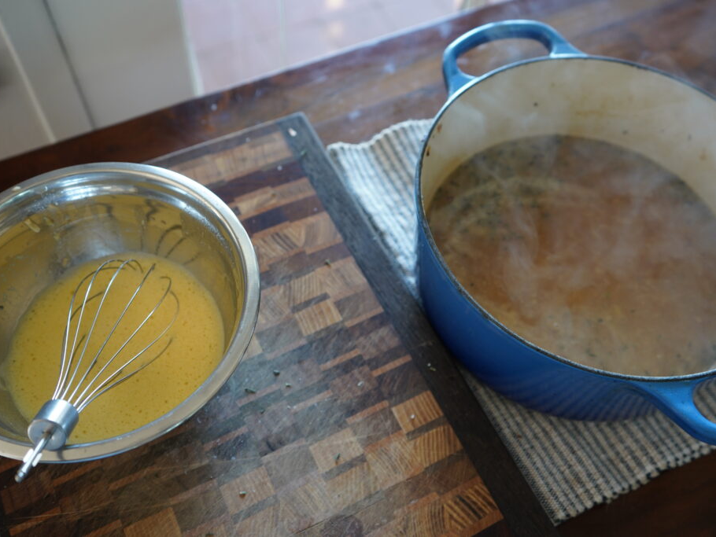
estimated 3D distance, the whisk handle seen at 48,432 to the pot handle seen at 496,34 (centimetres): 46.0
further back: the whisk or the soup in pot: soup in pot
closest to lens, the beaten egg or the spot at pixel 568,16: beaten egg
depth at the whisk handle seen at 48,432 (centimetres): 54.9
measured distance the soup in pot seen at 591,254 to the beaten egg seen at 144,386 (centimetres): 37.8
distance from camera to the spot at pixel 160,240 (centimetres): 69.1
est. distance the whisk seen at 83,367 to the spot at pixel 348,351 (centimetres): 19.3
